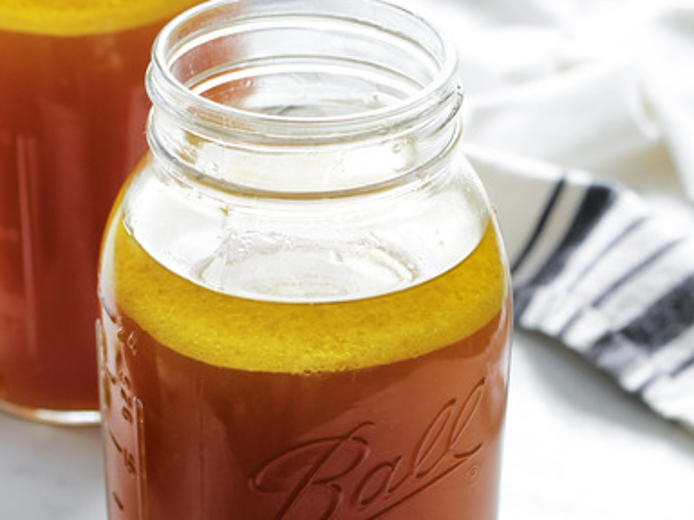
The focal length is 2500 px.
(1) How far from the camera would you say the yellow fat layer at 308,324 is, in cm? Return JSON.
Solution: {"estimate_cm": 57.1}
(2) How long is the yellow fat layer at 308,324, as best you can tell, in cm? Return JSON.
Solution: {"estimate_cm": 8.5}
